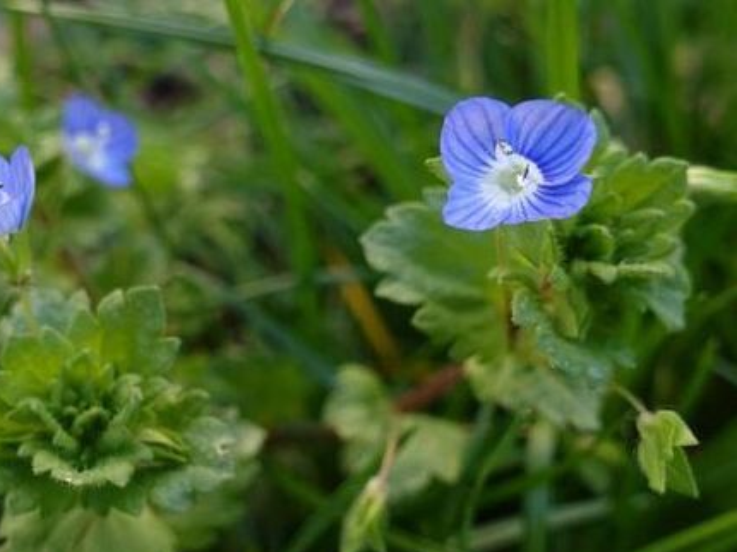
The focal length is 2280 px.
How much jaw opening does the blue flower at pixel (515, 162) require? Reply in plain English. The true width of the blue flower at pixel (515, 162) is 0.4 in.
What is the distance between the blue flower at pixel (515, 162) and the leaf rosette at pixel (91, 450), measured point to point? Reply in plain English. The blue flower at pixel (515, 162) and the leaf rosette at pixel (91, 450) are 1.5 in apart.
